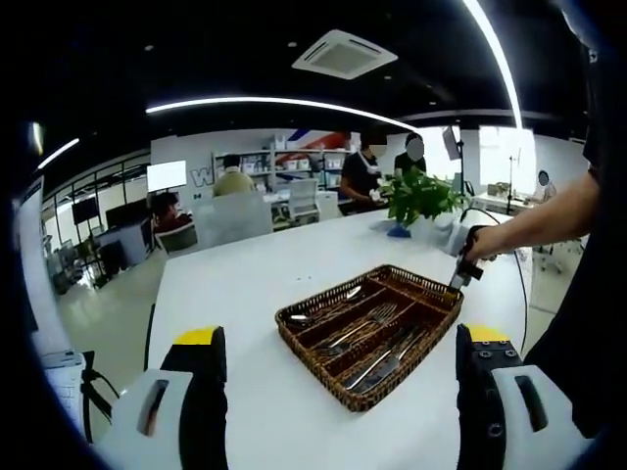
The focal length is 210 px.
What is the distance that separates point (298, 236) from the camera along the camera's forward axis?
1059 millimetres

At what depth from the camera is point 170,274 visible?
64.1 cm

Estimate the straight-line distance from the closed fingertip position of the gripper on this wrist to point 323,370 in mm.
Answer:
190

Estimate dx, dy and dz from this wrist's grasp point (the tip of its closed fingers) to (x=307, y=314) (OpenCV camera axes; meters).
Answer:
(-0.055, 0.113, 0.309)

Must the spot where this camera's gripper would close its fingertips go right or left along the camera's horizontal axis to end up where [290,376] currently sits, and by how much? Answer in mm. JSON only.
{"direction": "left", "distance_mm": 70}

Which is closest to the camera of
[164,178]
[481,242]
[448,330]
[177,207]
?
[481,242]

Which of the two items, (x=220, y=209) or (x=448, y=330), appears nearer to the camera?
(x=448, y=330)

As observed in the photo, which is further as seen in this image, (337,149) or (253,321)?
(337,149)

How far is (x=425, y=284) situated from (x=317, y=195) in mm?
2789

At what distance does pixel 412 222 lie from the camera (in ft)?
2.890

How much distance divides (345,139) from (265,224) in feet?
17.366

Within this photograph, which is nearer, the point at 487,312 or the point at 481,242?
the point at 481,242

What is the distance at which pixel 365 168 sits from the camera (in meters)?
1.735

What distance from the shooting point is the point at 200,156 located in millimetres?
3699

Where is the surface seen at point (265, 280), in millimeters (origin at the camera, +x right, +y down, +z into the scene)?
(-212, 125, 618)

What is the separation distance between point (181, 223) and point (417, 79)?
13.007 feet

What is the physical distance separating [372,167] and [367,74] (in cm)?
221.9

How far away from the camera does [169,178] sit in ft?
6.586

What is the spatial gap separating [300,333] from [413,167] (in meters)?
0.877

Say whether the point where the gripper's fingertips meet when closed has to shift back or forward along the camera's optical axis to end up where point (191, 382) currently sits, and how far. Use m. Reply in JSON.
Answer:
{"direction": "back", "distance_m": 0.075}

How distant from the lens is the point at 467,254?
0.348 metres

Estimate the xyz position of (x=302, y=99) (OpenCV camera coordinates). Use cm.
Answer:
(-62.4, -284.7, 341.3)

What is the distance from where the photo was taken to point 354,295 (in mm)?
504

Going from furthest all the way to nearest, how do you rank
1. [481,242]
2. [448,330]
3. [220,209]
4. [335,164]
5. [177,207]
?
[335,164], [177,207], [220,209], [448,330], [481,242]

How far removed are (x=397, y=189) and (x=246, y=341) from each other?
81.3 cm

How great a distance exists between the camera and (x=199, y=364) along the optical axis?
2.43 inches

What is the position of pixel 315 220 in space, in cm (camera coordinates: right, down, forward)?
(-25.8, -30.1, 307.3)
